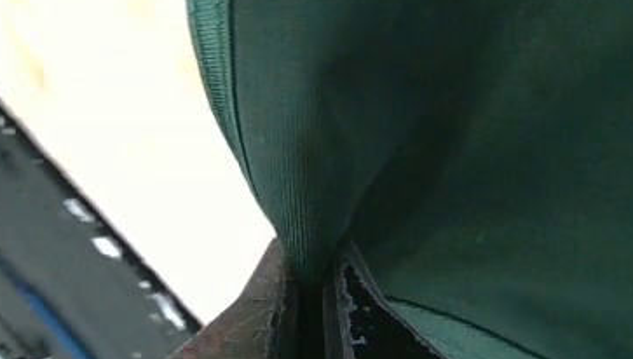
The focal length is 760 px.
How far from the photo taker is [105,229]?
26.2 centimetres

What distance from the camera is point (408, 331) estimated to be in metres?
0.10

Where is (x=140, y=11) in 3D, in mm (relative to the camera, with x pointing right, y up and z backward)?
(-49, 47, -212)

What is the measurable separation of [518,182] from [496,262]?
0.02 metres

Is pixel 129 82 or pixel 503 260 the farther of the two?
pixel 129 82

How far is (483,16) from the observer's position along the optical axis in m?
0.15

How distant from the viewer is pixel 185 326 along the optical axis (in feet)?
0.83

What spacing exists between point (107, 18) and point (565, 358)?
0.16 metres

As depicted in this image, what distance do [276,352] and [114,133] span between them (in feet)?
0.54

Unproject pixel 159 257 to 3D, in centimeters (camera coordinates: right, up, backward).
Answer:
(-5.1, -2.5, -24.9)

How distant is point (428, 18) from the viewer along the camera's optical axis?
0.15 metres

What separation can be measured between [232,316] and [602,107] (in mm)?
89

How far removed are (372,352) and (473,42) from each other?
8.4 centimetres

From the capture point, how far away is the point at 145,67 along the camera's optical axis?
0.22 meters

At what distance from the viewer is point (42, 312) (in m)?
0.30

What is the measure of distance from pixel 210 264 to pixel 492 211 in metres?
0.10

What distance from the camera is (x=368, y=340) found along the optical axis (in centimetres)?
9.3

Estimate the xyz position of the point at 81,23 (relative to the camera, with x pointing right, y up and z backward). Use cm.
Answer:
(-7.2, 4.8, -23.0)

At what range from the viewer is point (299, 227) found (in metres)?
0.12
